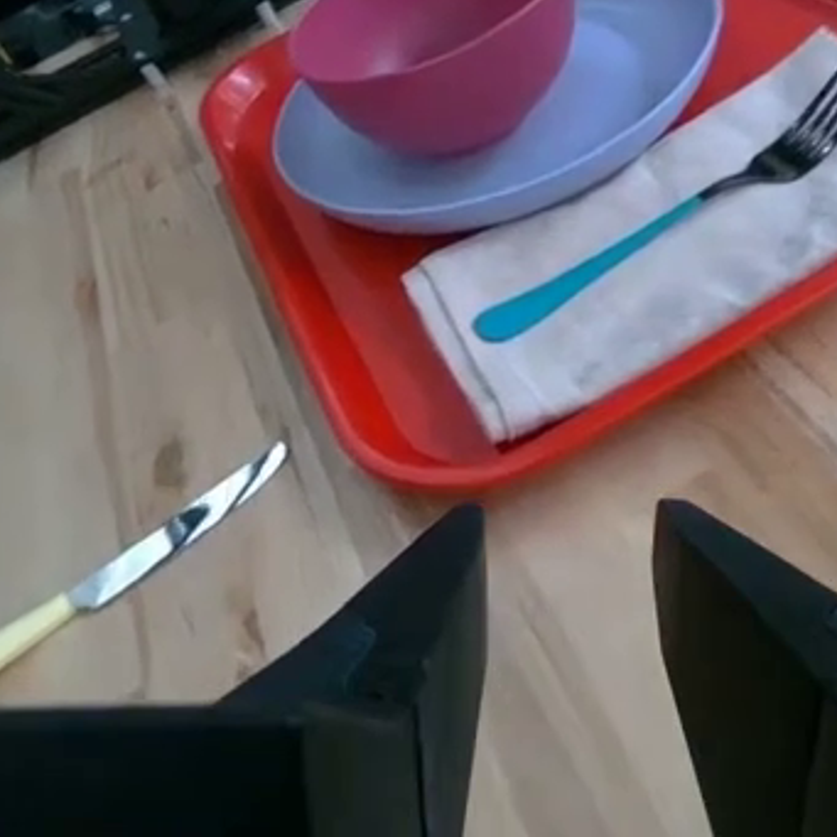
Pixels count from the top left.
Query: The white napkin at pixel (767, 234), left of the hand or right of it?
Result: Right
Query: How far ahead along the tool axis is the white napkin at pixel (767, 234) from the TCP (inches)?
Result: 9.1 inches
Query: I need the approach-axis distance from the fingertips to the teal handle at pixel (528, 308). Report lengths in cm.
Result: 23.7 centimeters
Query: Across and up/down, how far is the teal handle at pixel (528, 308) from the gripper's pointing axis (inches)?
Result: Right 0.2 inches, then down 1.1 inches
